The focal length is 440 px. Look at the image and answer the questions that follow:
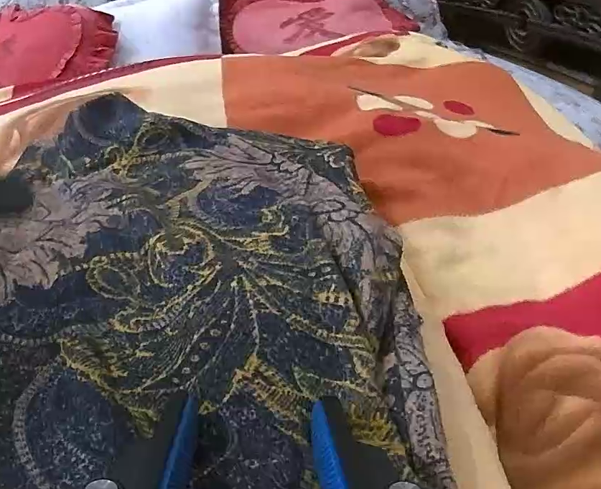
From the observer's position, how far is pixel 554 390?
17.1 centimetres

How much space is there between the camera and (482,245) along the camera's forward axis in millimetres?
259

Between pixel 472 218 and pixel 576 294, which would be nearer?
pixel 576 294

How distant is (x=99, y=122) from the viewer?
0.776 feet

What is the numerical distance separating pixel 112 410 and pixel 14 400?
3.6cm

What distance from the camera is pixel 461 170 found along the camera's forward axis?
0.967ft

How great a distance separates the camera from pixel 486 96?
1.389ft

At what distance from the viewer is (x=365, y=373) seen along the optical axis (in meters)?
0.14

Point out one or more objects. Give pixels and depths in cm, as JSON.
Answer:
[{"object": "small garment", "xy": [141, 273], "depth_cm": 15.6}]

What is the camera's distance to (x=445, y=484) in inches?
4.29

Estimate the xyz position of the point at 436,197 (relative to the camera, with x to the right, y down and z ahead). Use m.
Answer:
(0.090, -0.032, 0.284)

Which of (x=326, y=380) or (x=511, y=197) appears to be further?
(x=511, y=197)

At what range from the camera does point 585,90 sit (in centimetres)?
83.1

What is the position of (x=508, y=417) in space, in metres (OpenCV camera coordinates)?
(0.095, 0.073, 0.170)

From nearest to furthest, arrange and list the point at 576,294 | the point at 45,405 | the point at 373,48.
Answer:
1. the point at 45,405
2. the point at 576,294
3. the point at 373,48

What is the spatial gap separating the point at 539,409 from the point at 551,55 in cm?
102.4

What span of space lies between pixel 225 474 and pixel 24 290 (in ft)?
0.34

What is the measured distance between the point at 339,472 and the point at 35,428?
0.298 feet
